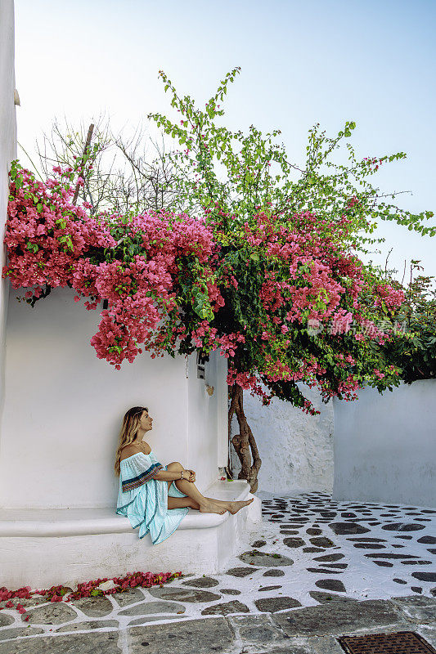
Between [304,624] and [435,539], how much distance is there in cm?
346

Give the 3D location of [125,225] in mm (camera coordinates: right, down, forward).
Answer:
(-856, -943, 4691)

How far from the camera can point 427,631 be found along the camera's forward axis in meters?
3.26

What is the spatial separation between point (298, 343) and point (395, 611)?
116 inches

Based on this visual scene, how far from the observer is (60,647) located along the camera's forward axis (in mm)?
3182

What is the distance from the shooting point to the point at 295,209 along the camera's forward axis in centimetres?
634

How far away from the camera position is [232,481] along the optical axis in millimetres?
7047

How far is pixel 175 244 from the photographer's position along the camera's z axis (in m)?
4.62

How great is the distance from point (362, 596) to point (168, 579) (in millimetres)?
1634

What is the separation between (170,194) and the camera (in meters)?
10.3

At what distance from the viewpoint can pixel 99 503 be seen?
4.91 m

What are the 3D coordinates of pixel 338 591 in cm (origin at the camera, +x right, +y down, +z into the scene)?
(99, 217, 415)

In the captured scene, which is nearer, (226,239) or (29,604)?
(29,604)

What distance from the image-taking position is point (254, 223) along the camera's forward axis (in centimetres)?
517

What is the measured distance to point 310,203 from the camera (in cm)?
627

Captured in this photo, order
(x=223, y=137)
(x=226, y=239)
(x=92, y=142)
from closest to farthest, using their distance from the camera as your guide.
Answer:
(x=226, y=239)
(x=223, y=137)
(x=92, y=142)

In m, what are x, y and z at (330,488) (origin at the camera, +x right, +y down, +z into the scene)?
(2.52, 3.63, 11.39)

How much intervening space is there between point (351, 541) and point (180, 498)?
252 cm

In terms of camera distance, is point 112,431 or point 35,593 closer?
point 35,593

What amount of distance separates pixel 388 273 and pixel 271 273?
14.7 feet

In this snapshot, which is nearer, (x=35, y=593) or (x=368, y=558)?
(x=35, y=593)

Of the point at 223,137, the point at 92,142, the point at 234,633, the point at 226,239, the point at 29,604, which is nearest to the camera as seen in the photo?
the point at 234,633

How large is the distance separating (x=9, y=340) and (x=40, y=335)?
304 mm
